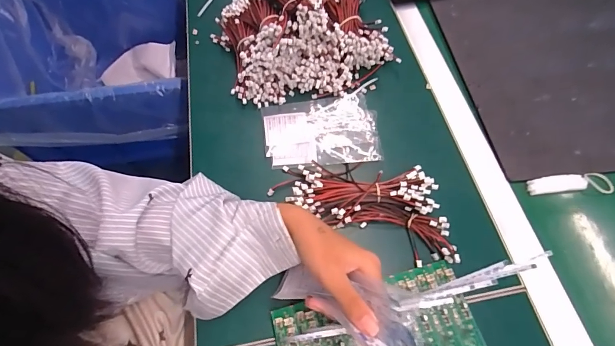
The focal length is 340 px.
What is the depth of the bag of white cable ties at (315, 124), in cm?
46.8
